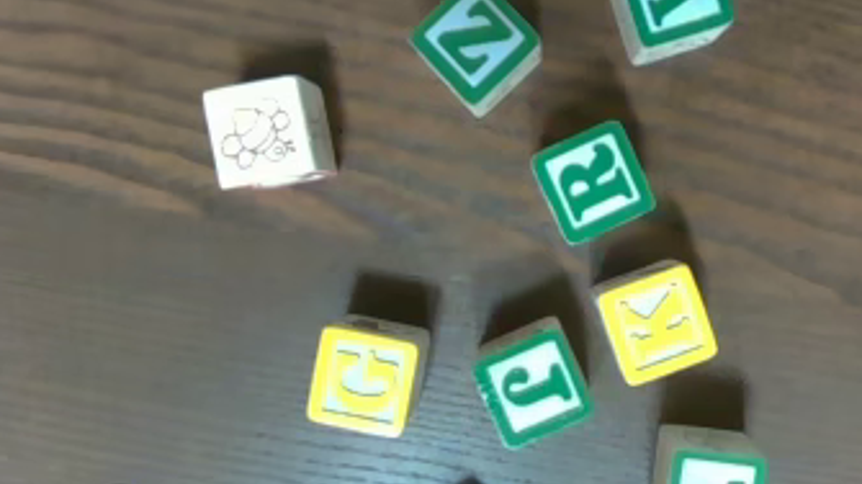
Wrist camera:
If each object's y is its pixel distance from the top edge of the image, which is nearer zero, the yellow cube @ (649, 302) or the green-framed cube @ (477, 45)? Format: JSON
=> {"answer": "the green-framed cube"}
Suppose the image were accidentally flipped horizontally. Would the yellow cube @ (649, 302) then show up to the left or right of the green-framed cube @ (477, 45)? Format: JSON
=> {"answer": "left"}
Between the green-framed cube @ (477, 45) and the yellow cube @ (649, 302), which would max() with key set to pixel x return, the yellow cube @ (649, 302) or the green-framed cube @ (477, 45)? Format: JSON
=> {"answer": "the yellow cube"}
